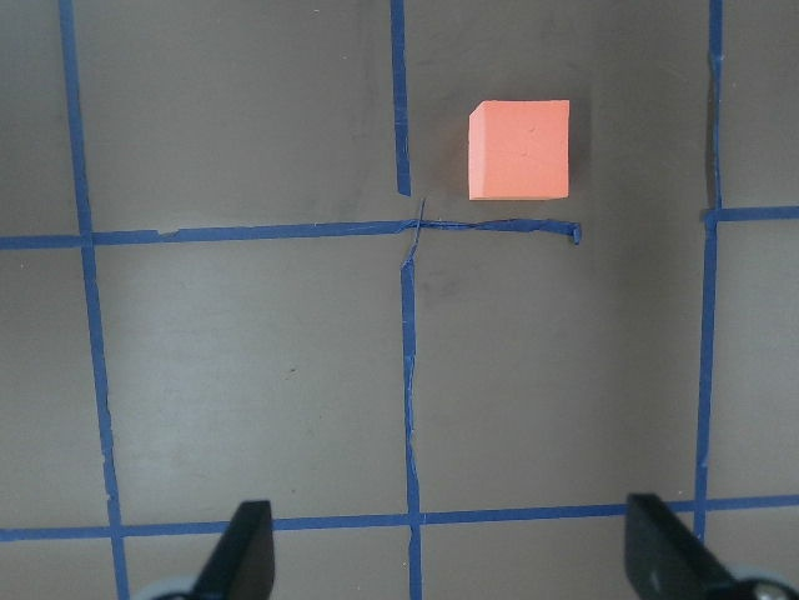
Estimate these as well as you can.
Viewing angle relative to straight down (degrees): 8 deg
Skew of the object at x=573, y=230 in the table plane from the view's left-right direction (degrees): 0 deg
